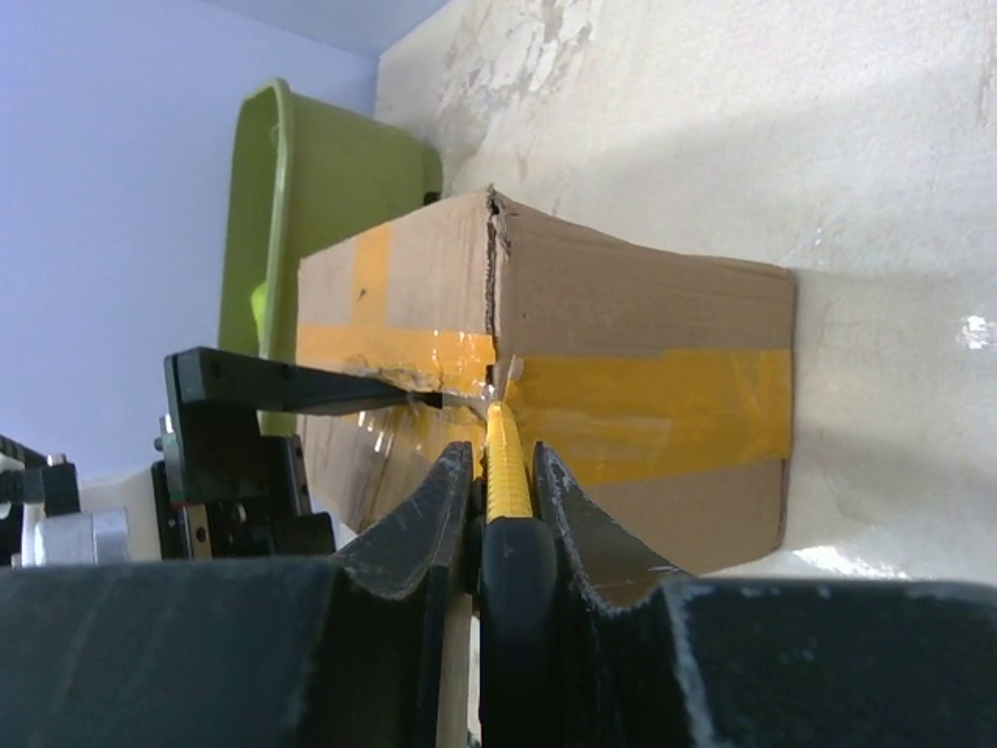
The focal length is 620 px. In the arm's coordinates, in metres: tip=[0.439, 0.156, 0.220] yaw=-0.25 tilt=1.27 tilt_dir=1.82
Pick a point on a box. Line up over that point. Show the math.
Box: at (642, 359)
Where the gripper would land: (911, 455)
Error right in the image ≈ -0.048 m
Error up in the image ≈ 0.038 m
Image right, in the arm's axes = (cos(yaw), sin(yaw)) = (cos(-0.25), sin(-0.25)) = (0.969, -0.247)
Image up, in the arm's axes = (-sin(yaw), cos(yaw)) = (0.247, 0.969)
Move = error right · image right + error up · image up = -0.048 · (0.969, -0.247) + 0.038 · (0.247, 0.969) = (-0.037, 0.049) m
New position = tip + move = (0.439, 0.156) + (-0.037, 0.049) = (0.402, 0.205) m
Length of the move = √((-0.037)² + 0.049²) = 0.061 m
Already lined up (within 0.02 m)? 0.061 ≥ 0.02, so no
